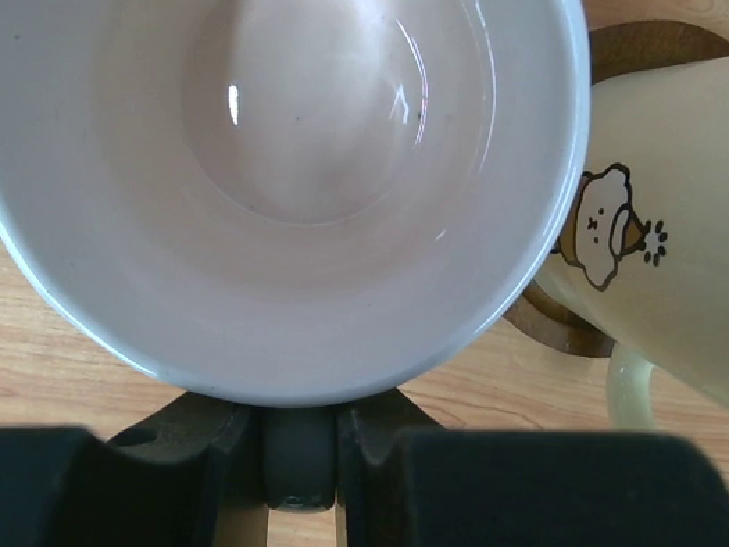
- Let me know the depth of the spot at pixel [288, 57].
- 133 mm
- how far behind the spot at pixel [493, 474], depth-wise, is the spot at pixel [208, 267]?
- 72 mm
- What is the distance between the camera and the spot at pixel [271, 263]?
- 114 mm
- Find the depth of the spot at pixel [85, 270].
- 84 mm
